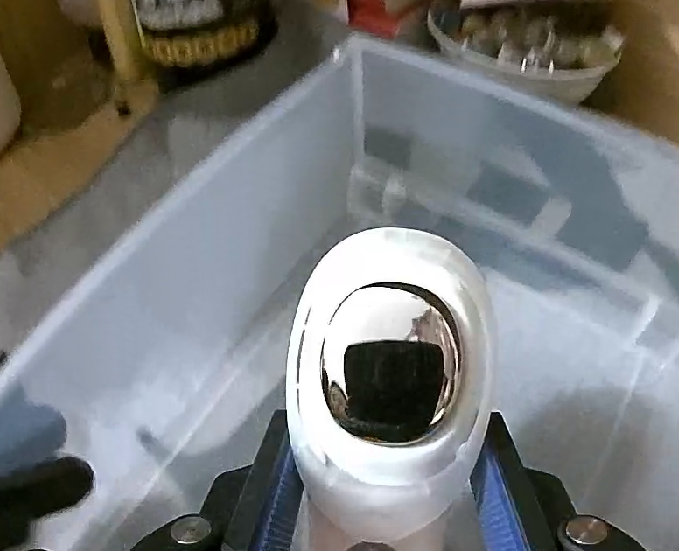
<question>Any idea how far pixel (187, 320) is from pixel (202, 419) (centimeters)?</question>
<answer>It comes to 3.8 centimetres.</answer>
<question>Give me the range from the camera to pixel (170, 171). (in centimeters)</question>
<answer>Maybe 25.9 centimetres.</answer>
<question>Length of the straight line joining pixel (430, 216) and pixel (628, 512) (centimeters)?</question>
<answer>It comes to 13.9 centimetres.</answer>
<question>What is the depth value of pixel (202, 419) (centimeters)?</question>
<answer>Roughly 18.3 centimetres.</answer>
